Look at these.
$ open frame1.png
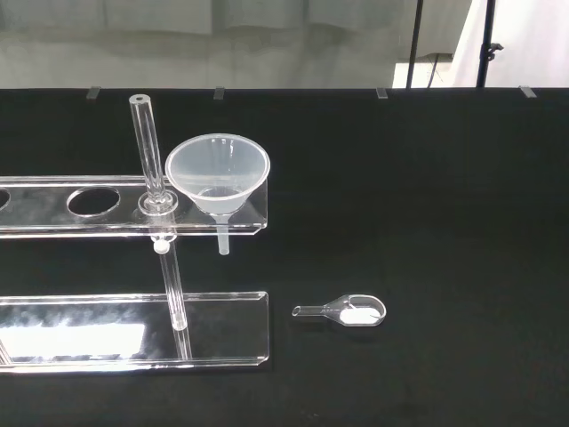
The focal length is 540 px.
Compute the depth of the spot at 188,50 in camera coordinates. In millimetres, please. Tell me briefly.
Its depth is about 1298 millimetres.
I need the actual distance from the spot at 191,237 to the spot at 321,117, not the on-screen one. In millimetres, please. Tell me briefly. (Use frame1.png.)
It comes to 373 millimetres.
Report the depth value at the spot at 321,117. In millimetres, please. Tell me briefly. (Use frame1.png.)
Somewhere near 974 millimetres.
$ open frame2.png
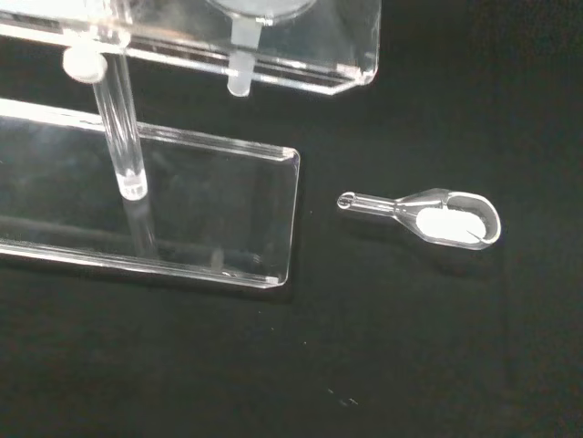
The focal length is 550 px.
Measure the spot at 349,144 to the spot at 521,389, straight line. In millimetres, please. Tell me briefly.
189 millimetres or so.
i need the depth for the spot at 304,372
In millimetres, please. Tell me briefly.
317 millimetres or so.
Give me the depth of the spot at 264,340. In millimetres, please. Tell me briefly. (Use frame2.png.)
It's roughly 321 millimetres from the lens.
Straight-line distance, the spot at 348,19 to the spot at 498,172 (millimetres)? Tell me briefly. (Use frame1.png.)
approx 588 millimetres
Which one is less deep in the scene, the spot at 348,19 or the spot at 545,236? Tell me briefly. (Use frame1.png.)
That would be the spot at 545,236.
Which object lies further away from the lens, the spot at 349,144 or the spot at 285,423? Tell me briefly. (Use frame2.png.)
The spot at 349,144.
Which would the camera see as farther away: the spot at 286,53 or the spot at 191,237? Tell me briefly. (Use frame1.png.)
It's the spot at 286,53.
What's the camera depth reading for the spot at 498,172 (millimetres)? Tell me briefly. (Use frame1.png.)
Depth: 856 millimetres.
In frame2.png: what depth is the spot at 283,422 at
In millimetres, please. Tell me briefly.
The camera is 304 millimetres from the spot at 283,422.
